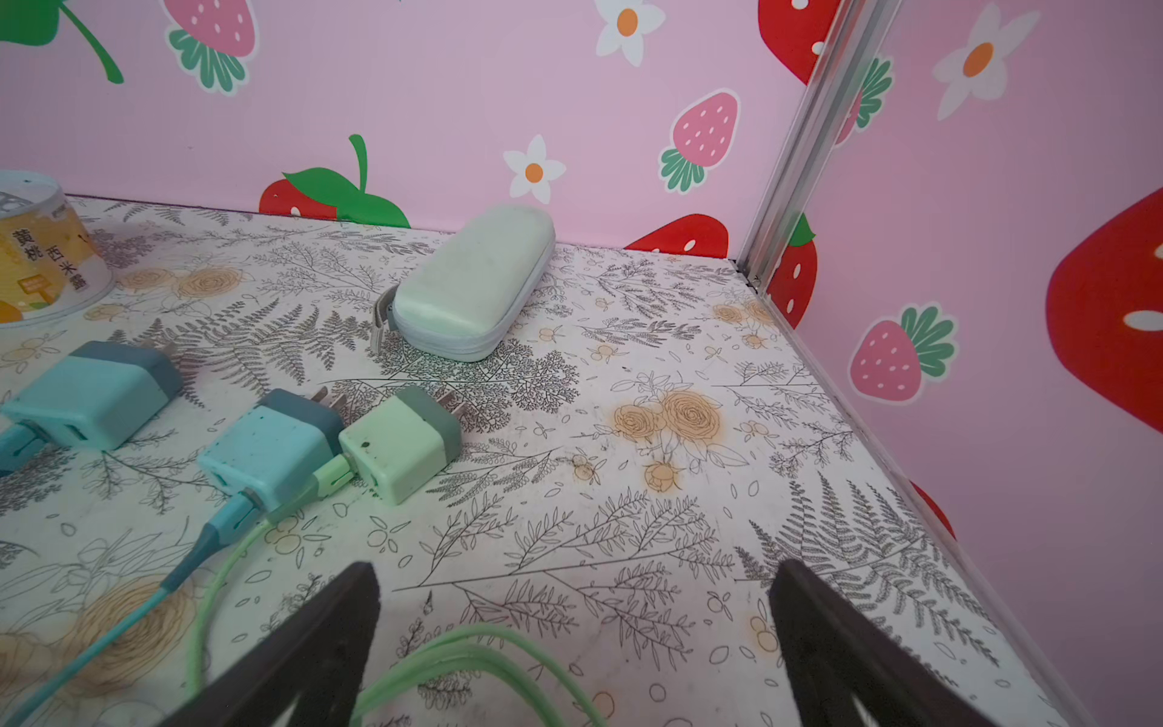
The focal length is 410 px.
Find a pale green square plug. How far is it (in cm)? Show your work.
Location: (401, 443)
Opposite edges: (381, 403), (437, 472)
Size in pixels = sqrt((437 - 381)^2 + (472 - 403)^2) = 89 px
Real size: about 4.4 cm
Depth = focal length * real size / size in pixels = 410 * 4.4 / 89 = 20.3 cm
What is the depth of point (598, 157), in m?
0.427
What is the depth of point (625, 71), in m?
0.384
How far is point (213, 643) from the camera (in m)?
0.152
